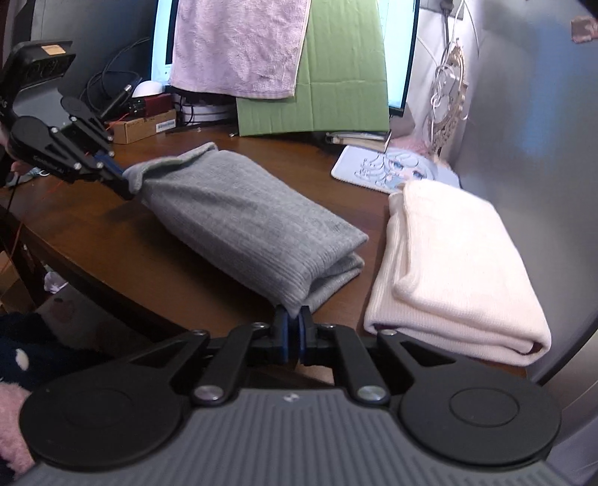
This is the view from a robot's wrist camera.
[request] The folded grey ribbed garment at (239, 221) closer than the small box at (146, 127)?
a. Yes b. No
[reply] a.
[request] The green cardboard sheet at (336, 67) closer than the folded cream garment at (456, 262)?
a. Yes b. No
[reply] b.
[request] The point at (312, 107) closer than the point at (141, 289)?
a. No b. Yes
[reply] a.
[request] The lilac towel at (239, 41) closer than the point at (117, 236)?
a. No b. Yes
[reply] a.
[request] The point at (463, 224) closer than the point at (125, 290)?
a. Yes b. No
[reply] b.
